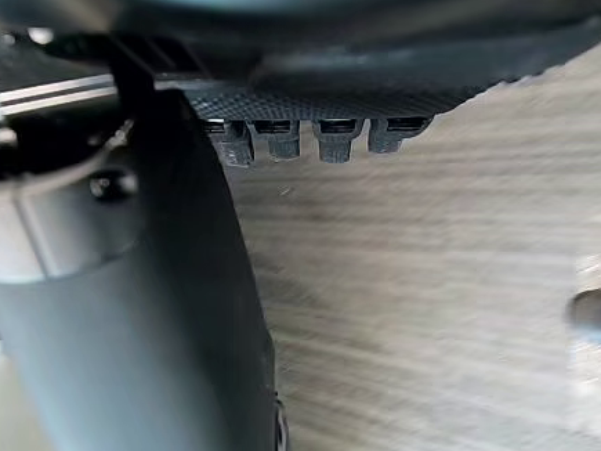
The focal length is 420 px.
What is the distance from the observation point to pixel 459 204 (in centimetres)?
60.8

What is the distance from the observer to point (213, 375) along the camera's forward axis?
5.5 cm

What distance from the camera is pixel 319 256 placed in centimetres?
74.2

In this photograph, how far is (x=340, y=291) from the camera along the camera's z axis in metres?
0.71

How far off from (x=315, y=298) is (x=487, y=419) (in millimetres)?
321

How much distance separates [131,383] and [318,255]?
0.69m

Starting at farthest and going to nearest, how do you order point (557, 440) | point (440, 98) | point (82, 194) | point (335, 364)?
point (335, 364) → point (557, 440) → point (440, 98) → point (82, 194)

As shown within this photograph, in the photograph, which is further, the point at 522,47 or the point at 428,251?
the point at 428,251

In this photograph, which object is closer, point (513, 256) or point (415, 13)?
point (415, 13)

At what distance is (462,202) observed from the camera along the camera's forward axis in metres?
0.61

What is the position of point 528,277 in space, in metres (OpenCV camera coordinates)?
(0.306, 0.070, 0.555)

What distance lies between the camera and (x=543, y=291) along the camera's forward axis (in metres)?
0.55

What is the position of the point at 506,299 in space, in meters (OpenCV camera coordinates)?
(0.283, 0.103, 0.569)

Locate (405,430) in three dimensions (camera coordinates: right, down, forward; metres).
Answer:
(0.162, 0.319, 0.637)

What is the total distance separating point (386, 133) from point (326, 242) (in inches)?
24.88

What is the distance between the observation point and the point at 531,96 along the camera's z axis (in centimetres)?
56.3

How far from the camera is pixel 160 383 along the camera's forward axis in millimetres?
52

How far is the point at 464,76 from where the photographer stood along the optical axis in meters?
0.06

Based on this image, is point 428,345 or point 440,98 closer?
point 440,98

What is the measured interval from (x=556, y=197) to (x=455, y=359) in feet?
0.86

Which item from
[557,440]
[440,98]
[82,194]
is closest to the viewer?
[82,194]

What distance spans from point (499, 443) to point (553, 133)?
42.6 cm

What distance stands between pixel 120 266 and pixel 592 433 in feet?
2.14
